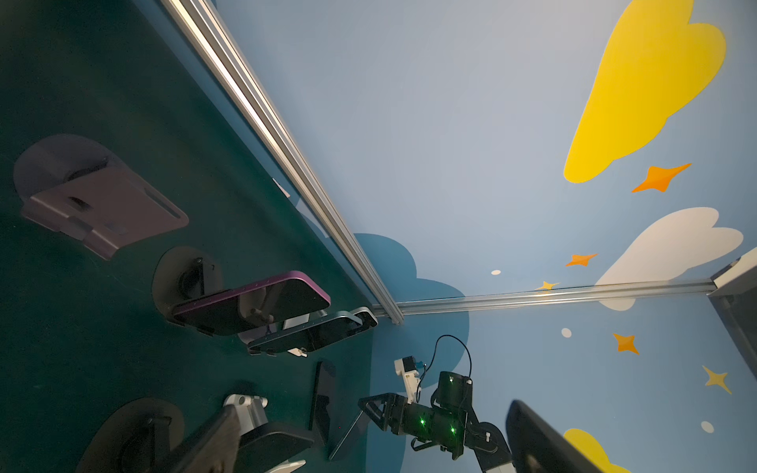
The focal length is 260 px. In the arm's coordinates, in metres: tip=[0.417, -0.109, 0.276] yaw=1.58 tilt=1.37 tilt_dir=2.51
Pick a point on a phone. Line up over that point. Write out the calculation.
Phone: pixel (232, 311)
Where the gripper would land: left of the picture
Gap right in the picture ≈ 0.099 m
Gap up in the picture ≈ 0.079 m
Picture right, in the arm's axes = (cos(yaw), sin(yaw)) = (cos(1.58), sin(1.58)) = (-0.009, 1.000)
Picture up, in the arm's axes = (-sin(yaw), cos(yaw)) = (-1.000, -0.009)
Move = gap right · picture right + gap up · picture up = 0.099 · (-0.009, 1.000) + 0.079 · (-1.000, -0.009) = (-0.080, 0.098) m
New position = tip + move = (0.417, -0.109) + (-0.080, 0.098) = (0.337, -0.011) m
Distance to move = √((-0.080)² + 0.098²) = 0.127 m
Lined up before the move (within 0.02 m)? 0.127 ≥ 0.02, so no
